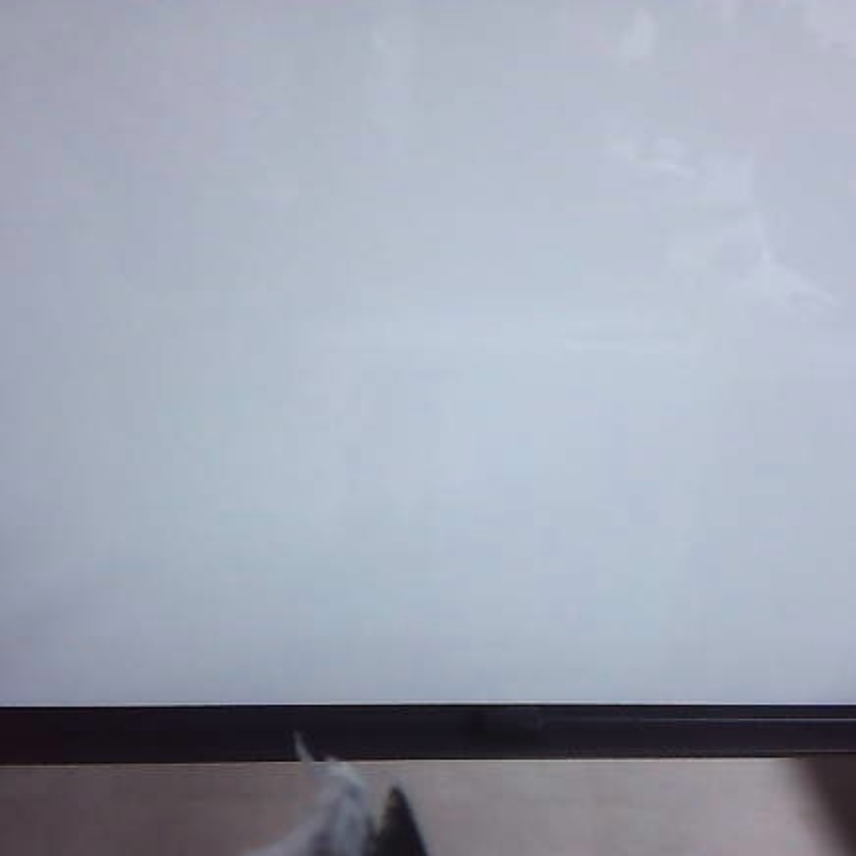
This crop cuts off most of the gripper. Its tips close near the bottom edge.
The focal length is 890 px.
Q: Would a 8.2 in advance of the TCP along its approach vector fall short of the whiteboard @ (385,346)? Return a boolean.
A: true
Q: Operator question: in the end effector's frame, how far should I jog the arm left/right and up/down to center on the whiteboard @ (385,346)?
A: 0.9 in to the left; 2.3 in down
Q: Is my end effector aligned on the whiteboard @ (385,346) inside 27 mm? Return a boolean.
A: false
